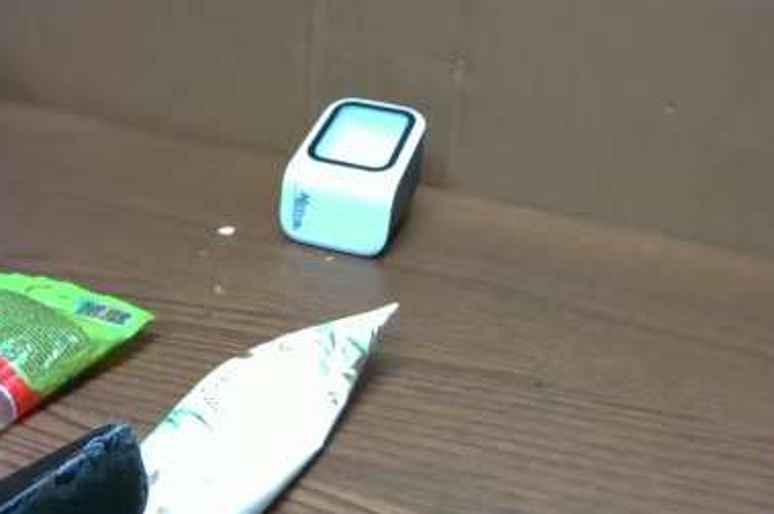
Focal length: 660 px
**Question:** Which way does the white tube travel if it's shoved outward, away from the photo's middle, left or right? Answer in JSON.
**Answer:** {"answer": "left"}

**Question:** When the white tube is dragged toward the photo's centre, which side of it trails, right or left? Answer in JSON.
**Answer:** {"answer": "left"}

